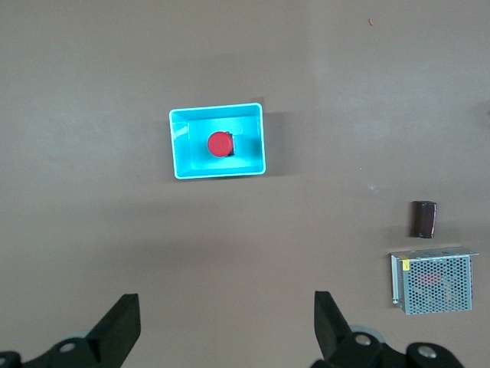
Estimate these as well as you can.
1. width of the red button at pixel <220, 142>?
3.7 cm.
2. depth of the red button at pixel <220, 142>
45.0 cm.
